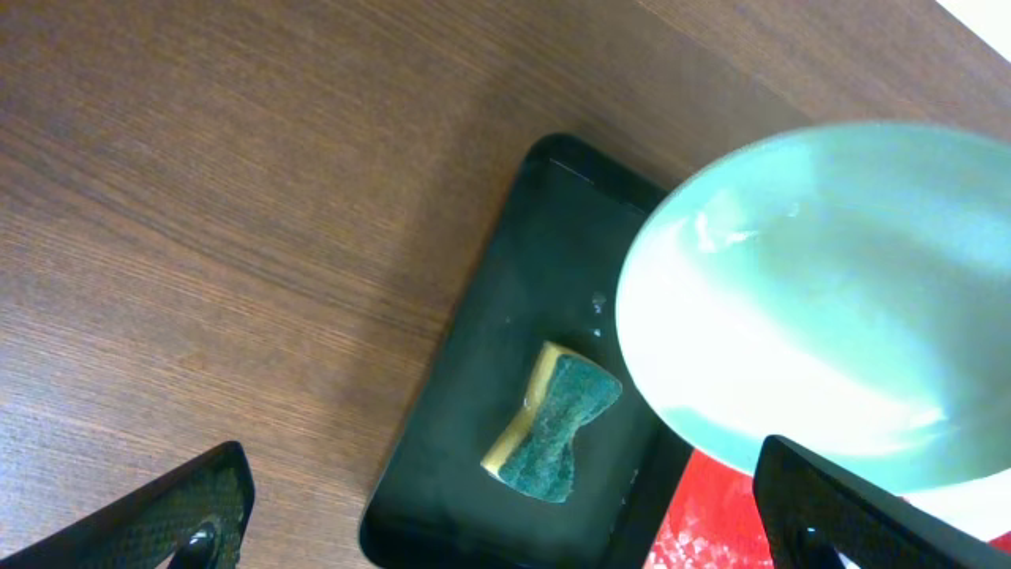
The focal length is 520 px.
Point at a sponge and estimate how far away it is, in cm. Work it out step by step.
Pixel: (553, 425)
Edge pixels: (518, 490), (588, 359)
Size in pixels = √((588 − 518)² + (490 − 359)²) = 149 px
Real size ≈ 9.2 cm
Depth = focal length × real size ÷ size in pixels = 520 × 9.2 ÷ 149 = 32.1 cm
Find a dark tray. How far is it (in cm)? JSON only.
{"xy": [476, 364], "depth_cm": 33.0}
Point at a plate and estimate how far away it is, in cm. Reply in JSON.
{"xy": [822, 301], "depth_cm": 23.2}
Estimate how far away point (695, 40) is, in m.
0.37
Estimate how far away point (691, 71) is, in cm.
36.7
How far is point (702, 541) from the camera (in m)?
0.39
